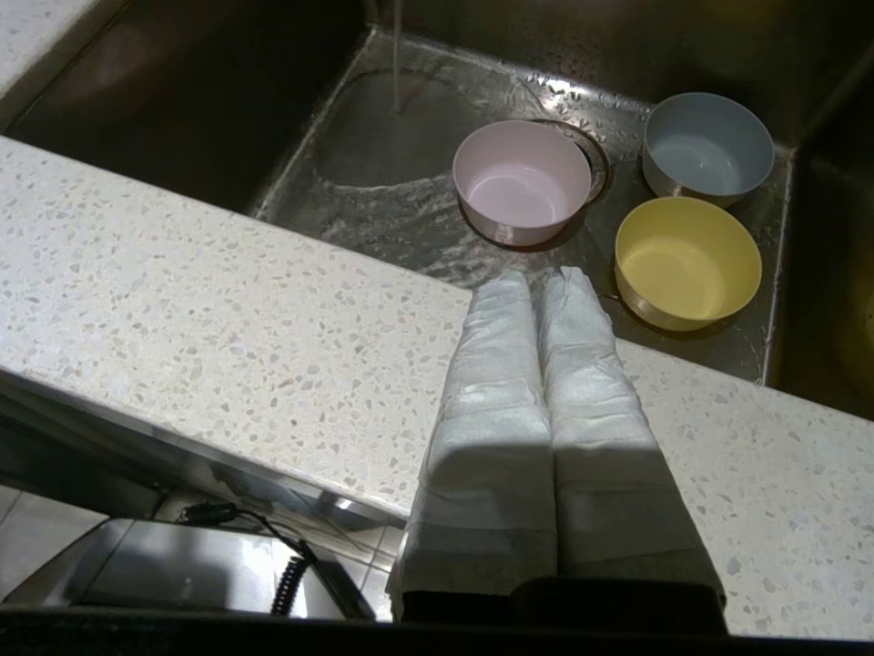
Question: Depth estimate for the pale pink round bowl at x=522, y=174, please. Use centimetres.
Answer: 56.5 centimetres

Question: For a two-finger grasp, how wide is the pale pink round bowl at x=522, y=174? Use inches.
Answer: 4.8 inches

